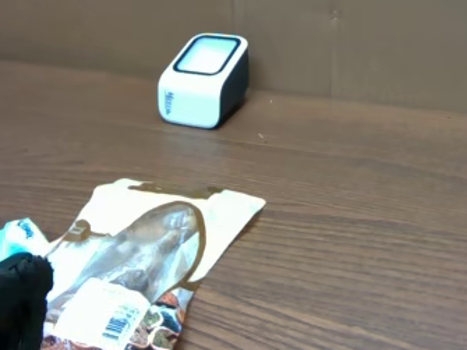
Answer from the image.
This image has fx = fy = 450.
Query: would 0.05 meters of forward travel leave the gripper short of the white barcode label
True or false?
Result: true
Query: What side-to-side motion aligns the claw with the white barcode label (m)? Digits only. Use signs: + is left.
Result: +0.109
